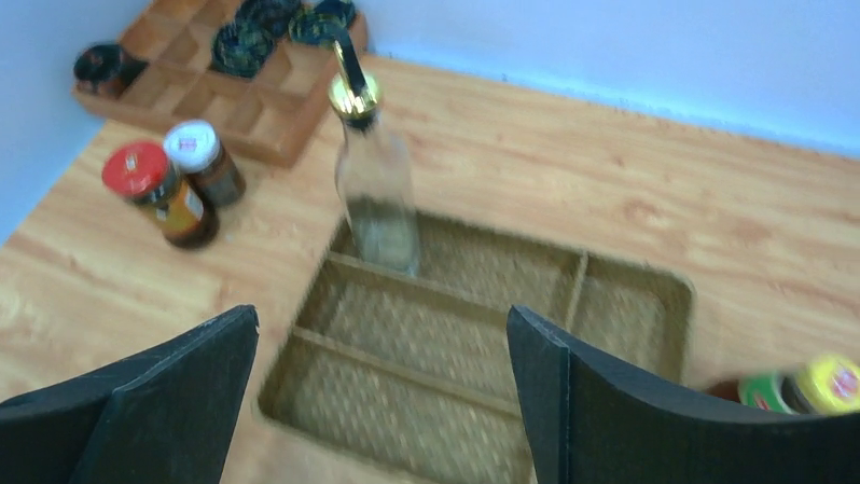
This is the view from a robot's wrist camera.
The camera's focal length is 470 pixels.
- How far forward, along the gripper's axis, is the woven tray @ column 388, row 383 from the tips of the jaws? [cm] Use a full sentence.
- Along the tool axis, the woven tray @ column 388, row 383 sits beyond the tool tip by 12.5 cm.
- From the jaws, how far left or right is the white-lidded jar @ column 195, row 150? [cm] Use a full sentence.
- The horizontal offset in the image from the tool tip to the white-lidded jar @ column 195, row 150 is 22.0 cm left.
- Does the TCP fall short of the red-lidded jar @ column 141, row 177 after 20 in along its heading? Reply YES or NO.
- NO
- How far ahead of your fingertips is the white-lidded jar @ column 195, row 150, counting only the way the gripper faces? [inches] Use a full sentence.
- In the gripper's forward direction, the gap from the tips to the white-lidded jar @ column 195, row 150 measures 13.3 in.
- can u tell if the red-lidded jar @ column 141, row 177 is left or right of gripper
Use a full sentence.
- With the gripper as reference, the red-lidded jar @ column 141, row 177 sits to the left.
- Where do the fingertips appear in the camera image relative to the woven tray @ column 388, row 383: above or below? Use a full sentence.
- The fingertips appear above the woven tray @ column 388, row 383 in the camera image.
